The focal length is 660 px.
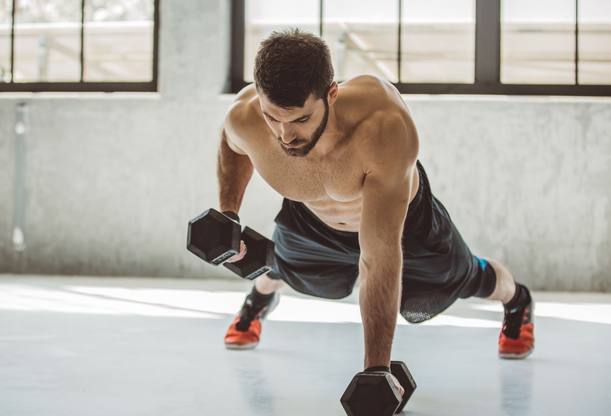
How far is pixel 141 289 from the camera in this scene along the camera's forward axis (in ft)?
11.9

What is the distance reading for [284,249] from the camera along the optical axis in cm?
197

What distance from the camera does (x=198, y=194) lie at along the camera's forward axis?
4.16 m

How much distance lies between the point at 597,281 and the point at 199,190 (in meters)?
2.45

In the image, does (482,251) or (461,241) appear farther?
(482,251)

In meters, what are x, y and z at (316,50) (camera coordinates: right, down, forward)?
(0.02, -0.32, 1.34)

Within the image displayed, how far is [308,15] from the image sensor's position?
14.5 ft

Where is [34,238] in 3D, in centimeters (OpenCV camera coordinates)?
(-178, 20, 432)

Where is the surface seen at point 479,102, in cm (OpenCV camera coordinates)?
(104, -63, 400)

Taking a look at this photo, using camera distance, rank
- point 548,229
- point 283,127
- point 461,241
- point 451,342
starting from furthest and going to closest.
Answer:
point 548,229, point 451,342, point 461,241, point 283,127

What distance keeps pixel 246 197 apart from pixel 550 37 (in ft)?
7.14

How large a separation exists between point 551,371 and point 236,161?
1090mm

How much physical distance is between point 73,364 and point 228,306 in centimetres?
126

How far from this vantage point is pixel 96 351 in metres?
2.07

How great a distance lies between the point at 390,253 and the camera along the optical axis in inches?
54.5

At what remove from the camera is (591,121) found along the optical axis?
393 centimetres

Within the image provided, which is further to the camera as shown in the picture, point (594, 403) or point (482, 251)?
point (482, 251)

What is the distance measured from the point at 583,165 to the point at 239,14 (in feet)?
7.62

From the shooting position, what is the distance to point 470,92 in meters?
4.12

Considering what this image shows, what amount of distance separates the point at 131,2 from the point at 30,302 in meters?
2.44

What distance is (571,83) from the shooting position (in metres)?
4.08

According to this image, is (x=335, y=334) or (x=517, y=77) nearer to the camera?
(x=335, y=334)

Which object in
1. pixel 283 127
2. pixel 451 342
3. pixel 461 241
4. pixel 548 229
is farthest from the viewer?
pixel 548 229
